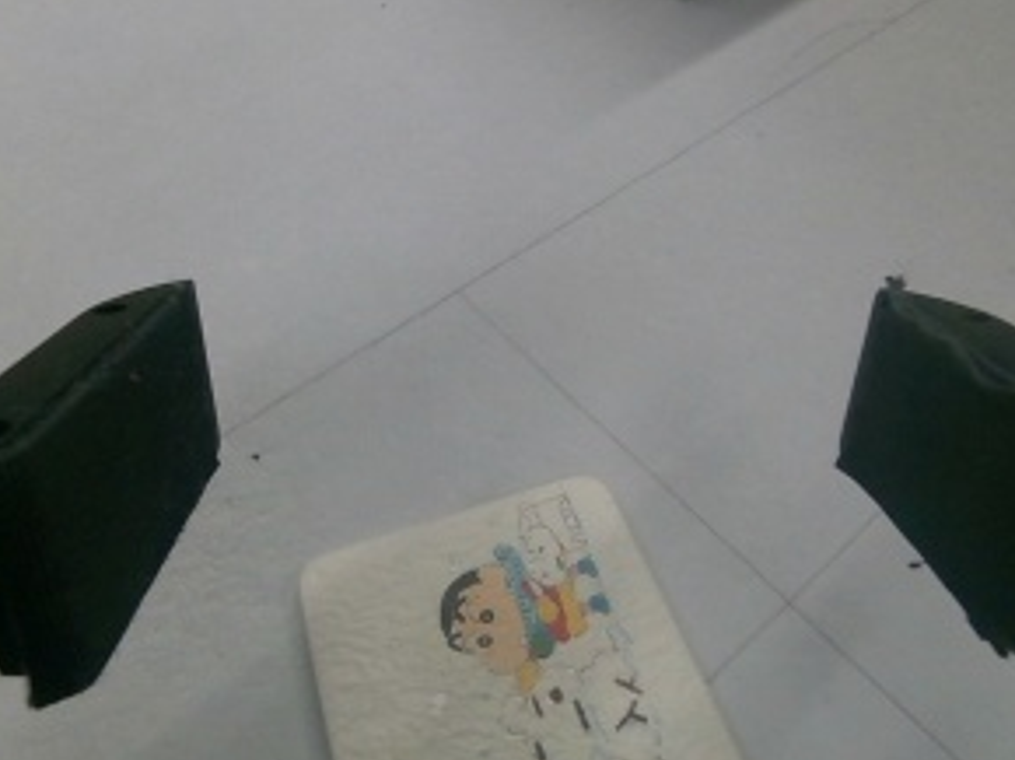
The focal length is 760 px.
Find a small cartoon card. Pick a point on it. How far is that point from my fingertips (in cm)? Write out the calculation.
Where the fingertips would meet: pixel (513, 363), depth ≈ 10.8 cm
Small cartoon card: pixel (519, 702), depth ≈ 12.0 cm
Forward = object depth - fingertip depth = 12.0 - 10.8 = 1.2 cm
Right of the fingertips ≈ 0.2 cm
Down from the fingertips ≈ 5.3 cm
Total distance = √(forward² + right² + down²) = √(1.2² + 0.2² + 5.3²) = 5.4 cm
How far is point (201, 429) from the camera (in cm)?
9.8
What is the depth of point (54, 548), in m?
0.070
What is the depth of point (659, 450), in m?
0.150
